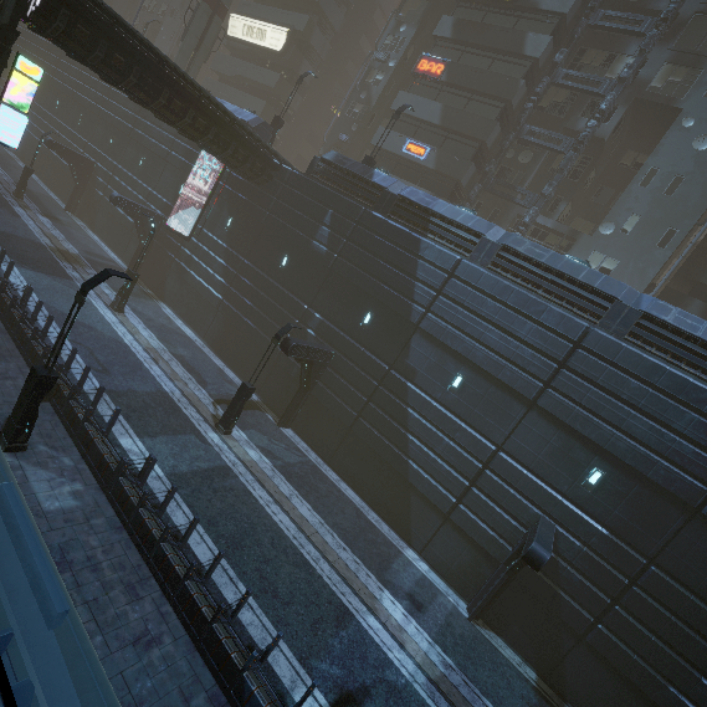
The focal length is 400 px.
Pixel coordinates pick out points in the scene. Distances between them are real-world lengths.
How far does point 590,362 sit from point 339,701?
532 inches

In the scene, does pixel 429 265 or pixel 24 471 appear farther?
pixel 429 265

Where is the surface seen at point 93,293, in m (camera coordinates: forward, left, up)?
(22.78, 14.85, 3.40)

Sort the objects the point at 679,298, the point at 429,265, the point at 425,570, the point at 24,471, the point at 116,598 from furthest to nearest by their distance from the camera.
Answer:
the point at 679,298 > the point at 429,265 > the point at 425,570 > the point at 24,471 > the point at 116,598

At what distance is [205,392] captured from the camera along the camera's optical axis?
1981 cm

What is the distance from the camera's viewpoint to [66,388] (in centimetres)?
1321

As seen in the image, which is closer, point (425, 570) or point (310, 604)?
point (310, 604)

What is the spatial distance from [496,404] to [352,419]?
682cm

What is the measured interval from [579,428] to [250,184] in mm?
22403

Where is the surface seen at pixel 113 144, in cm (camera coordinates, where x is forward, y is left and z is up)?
(3373, 2020, 1757)

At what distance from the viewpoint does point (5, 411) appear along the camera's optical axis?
11.8m

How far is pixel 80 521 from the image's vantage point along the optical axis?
1005 cm

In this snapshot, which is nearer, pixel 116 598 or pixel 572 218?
pixel 116 598

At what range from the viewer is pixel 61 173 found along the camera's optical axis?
37.7m

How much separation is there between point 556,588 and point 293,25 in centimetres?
5100

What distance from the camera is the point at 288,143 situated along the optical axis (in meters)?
46.6

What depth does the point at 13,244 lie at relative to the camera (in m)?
22.6

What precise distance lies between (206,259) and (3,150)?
34282mm

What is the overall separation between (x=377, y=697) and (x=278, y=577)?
13.2 ft

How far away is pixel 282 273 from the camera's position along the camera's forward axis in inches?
910

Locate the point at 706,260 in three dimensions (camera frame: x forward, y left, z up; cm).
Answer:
(2491, -2201, 580)

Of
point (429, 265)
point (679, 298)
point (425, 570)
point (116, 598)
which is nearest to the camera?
point (116, 598)

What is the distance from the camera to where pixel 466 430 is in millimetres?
16898
